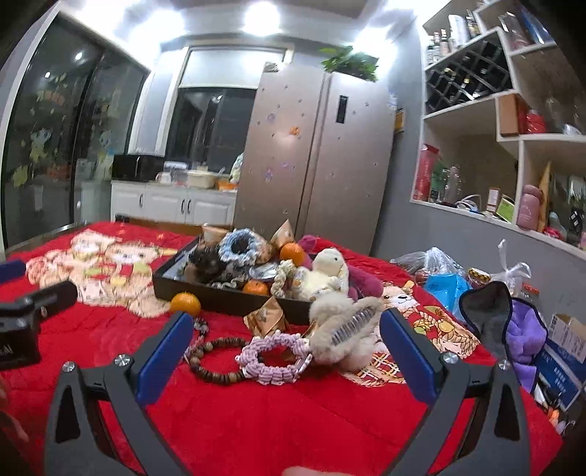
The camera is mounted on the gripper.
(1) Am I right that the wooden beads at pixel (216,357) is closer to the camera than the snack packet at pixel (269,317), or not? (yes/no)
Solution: Yes
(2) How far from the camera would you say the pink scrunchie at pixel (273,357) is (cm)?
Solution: Close to 23 cm.
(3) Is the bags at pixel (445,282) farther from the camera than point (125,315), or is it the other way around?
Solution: Probably the bags at pixel (445,282).
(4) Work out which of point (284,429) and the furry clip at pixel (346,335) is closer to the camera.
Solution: Should be point (284,429).
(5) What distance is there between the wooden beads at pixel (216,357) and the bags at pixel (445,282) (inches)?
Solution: It's about 19 in.
